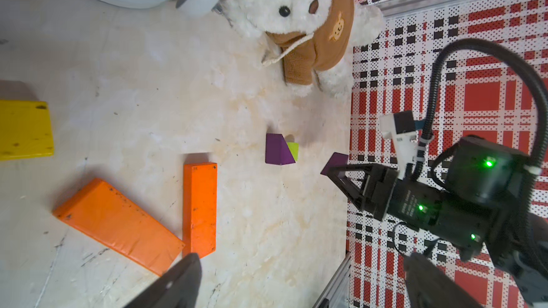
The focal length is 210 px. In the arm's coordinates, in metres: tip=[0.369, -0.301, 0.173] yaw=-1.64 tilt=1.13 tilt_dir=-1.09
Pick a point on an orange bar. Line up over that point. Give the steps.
Orange bar: pixel (98, 212)
Where the gripper would land: (141, 218)
Offset right in the image ≈ -0.026 m
Offset up in the image ≈ 0.010 m
Image right, in the arm's axes = (cos(yaw), sin(yaw)) = (cos(-1.64), sin(-1.64)) = (-0.069, -0.998)
Image up, in the arm's axes = (-sin(yaw), cos(yaw)) = (0.998, -0.069)
Move = offset right × image right + offset up × image up = -0.026 × (-0.069, -0.998) + 0.010 × (0.998, -0.069) = (0.012, 0.025) m
Goal = tip + move = (0.369, -0.301) + (0.012, 0.025) = (0.381, -0.276) m
Distance to move = √(0.012² + 0.025²) = 0.028 m
Lined up before the move (within 0.02 m)? 0.028 ≥ 0.02, so no
